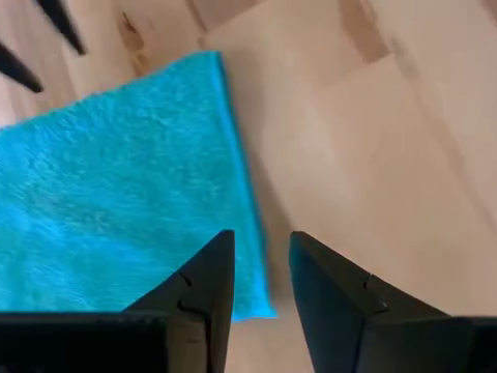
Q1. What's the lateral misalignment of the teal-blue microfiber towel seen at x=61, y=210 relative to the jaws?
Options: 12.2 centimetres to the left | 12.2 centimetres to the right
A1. 12.2 centimetres to the left

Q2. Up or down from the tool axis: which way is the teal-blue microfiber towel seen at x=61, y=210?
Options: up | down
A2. down

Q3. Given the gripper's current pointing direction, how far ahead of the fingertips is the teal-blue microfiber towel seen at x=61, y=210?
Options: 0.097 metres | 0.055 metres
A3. 0.097 metres

